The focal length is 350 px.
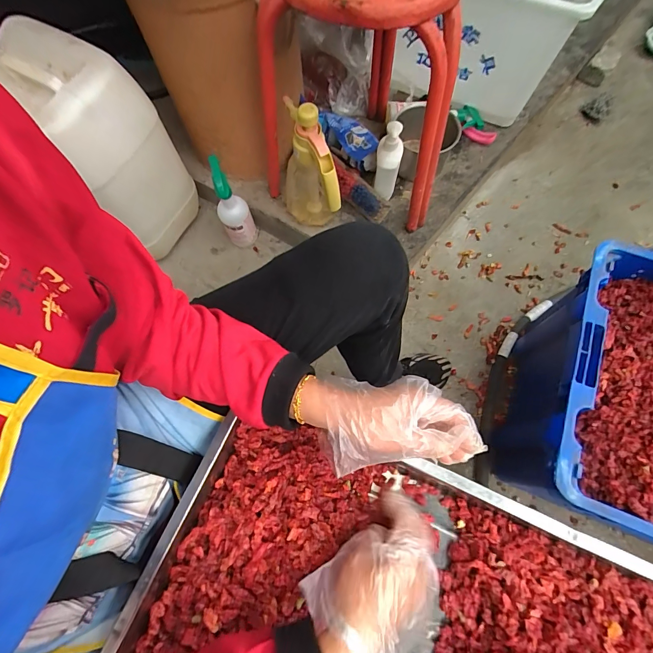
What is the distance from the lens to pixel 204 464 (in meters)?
0.39

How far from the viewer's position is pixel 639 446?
1.631ft

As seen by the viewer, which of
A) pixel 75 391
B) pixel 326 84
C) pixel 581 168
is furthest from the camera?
pixel 581 168

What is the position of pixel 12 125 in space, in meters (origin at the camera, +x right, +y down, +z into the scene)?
(-0.165, -0.106, 0.185)

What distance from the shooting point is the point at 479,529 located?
381 millimetres

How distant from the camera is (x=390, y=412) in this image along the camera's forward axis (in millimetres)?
309

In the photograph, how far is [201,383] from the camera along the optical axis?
349 mm

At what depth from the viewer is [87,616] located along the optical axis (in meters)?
0.34

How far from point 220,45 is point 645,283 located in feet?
2.66

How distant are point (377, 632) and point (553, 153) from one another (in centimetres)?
121.0

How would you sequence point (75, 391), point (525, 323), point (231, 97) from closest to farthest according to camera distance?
point (75, 391)
point (231, 97)
point (525, 323)

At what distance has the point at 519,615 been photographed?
33.5 centimetres

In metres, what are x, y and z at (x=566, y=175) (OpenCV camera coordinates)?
(0.686, -0.431, 1.007)

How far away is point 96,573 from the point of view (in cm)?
32.0

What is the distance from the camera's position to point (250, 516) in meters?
0.37

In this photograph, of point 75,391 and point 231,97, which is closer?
point 75,391

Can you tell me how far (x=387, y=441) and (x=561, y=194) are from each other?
1049mm

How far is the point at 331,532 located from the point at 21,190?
388 mm

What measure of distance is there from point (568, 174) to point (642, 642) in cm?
107.2

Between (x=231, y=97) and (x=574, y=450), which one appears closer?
(x=574, y=450)

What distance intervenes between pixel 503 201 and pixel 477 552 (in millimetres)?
952

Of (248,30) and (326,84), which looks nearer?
(248,30)

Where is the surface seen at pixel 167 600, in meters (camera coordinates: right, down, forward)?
(-0.162, 0.279, 0.359)
